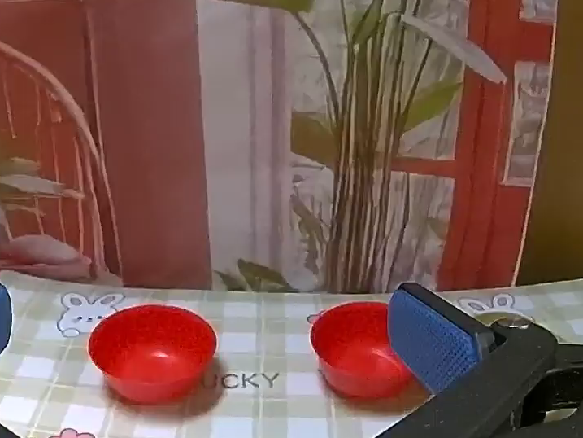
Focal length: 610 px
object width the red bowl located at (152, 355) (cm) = 11.8
